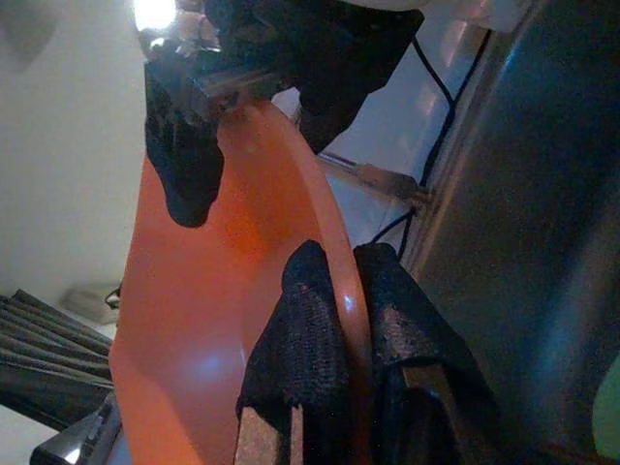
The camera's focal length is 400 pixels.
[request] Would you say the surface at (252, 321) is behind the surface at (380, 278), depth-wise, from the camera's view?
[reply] yes
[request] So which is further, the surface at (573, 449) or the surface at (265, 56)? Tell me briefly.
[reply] Probably the surface at (573, 449).
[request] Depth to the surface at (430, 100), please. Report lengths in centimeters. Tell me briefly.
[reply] Roughly 53.2 cm.
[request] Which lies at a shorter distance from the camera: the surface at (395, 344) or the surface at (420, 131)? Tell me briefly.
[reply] It's the surface at (395, 344).
